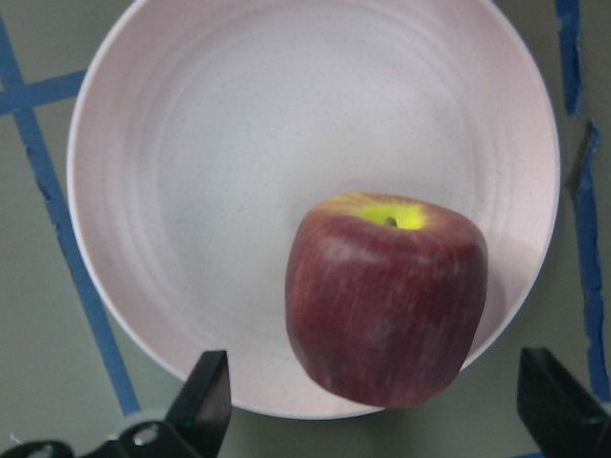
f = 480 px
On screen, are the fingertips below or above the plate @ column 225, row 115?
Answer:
Below.
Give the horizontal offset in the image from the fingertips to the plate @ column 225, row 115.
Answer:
Left 0.061 m.
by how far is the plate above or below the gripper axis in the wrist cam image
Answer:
Up 0.082 m.
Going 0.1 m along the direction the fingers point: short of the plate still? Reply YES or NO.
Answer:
NO.
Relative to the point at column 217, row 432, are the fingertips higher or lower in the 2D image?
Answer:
Higher.
